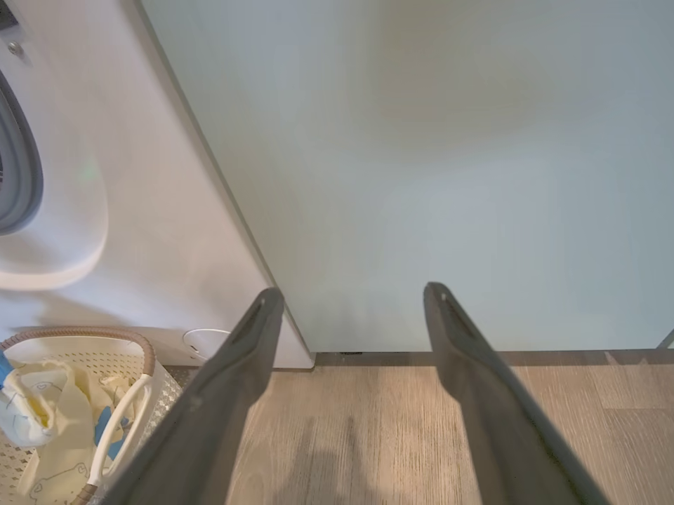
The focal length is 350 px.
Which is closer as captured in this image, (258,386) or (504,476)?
(504,476)

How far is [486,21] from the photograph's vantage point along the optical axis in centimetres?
16.7

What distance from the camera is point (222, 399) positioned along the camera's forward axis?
0.236 ft

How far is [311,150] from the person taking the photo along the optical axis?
233 millimetres

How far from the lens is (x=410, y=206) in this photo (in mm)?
257

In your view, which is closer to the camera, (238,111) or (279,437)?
(238,111)

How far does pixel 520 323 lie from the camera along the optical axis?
355mm

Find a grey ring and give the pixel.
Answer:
(26, 176)

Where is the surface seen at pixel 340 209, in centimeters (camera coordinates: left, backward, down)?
(-0.3, -26.7, -3.3)

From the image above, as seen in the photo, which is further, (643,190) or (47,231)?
(47,231)

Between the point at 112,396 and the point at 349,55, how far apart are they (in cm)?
58.0

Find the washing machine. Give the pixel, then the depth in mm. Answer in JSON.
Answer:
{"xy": [139, 210], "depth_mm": 294}

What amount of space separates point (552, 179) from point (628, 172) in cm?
4.9

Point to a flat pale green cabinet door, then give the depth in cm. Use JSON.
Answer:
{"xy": [503, 176], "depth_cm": 23.0}

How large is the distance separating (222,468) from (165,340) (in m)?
0.460

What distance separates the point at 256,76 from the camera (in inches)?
7.94

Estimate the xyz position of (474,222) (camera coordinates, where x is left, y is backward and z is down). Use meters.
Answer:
(-0.108, -0.262, -0.023)

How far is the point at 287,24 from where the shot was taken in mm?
180

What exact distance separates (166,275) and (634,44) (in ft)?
1.332

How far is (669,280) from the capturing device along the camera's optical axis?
0.284 metres
